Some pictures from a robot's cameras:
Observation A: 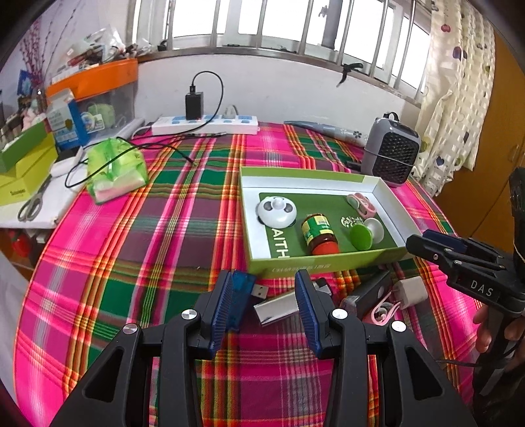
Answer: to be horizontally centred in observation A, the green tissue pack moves right.
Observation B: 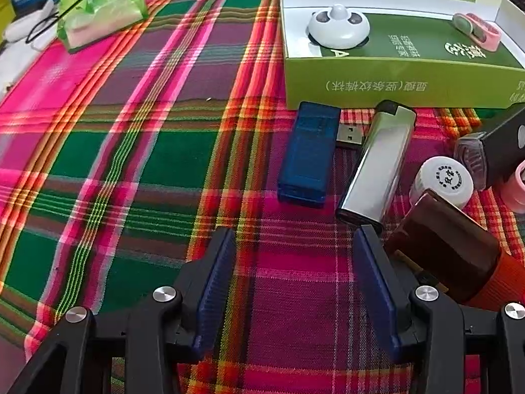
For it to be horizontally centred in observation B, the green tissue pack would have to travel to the right.
